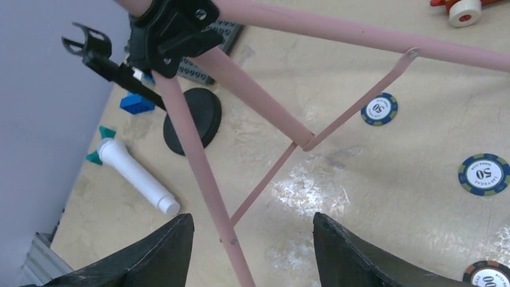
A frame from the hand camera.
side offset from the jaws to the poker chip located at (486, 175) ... right 21.4cm
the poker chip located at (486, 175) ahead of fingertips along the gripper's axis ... 12.0cm
